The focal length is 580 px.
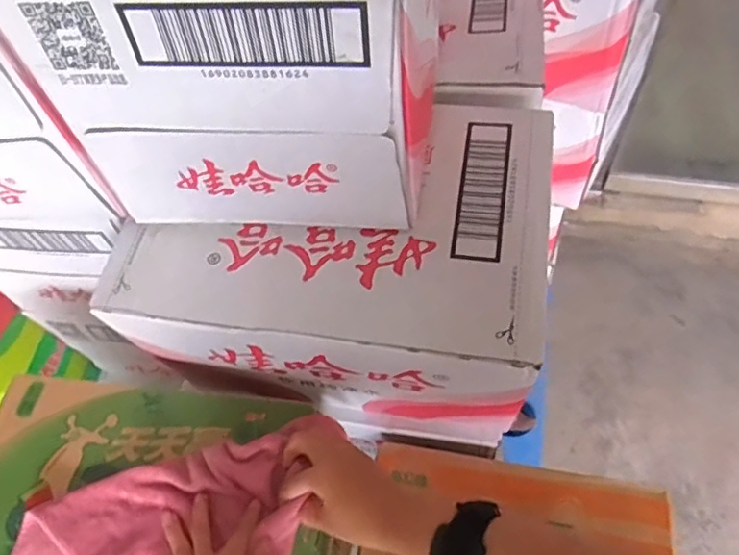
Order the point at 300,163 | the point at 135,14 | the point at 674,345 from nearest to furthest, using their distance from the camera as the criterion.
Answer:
the point at 135,14 < the point at 300,163 < the point at 674,345

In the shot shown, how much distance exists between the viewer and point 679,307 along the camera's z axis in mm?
1411

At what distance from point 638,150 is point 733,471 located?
805 mm

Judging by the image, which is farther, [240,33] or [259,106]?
[259,106]

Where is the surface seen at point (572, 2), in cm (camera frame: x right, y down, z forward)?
(25.0, -33.9, 71.3)

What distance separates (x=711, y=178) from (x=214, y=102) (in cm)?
160.2

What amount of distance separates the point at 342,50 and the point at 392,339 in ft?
0.70

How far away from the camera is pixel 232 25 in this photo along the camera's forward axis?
13.43 inches

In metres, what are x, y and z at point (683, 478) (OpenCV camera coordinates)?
(0.682, 0.436, 1.250)

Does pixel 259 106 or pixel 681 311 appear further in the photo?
pixel 681 311

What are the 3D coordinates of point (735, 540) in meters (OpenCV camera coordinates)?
(0.754, 0.541, 1.187)

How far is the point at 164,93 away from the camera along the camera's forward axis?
1.256ft

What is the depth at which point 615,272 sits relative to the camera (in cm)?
149.8

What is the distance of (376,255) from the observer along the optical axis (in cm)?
48.6

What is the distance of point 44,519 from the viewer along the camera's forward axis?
478mm

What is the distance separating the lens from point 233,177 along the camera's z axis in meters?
0.45

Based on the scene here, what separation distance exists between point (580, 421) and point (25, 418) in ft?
3.72

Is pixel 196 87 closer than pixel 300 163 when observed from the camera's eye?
Yes

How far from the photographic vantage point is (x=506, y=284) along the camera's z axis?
46.0 cm

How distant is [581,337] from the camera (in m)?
1.40

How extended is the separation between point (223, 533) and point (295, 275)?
21.9 cm

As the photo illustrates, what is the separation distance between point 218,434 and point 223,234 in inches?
7.18

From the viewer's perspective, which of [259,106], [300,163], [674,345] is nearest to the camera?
[259,106]
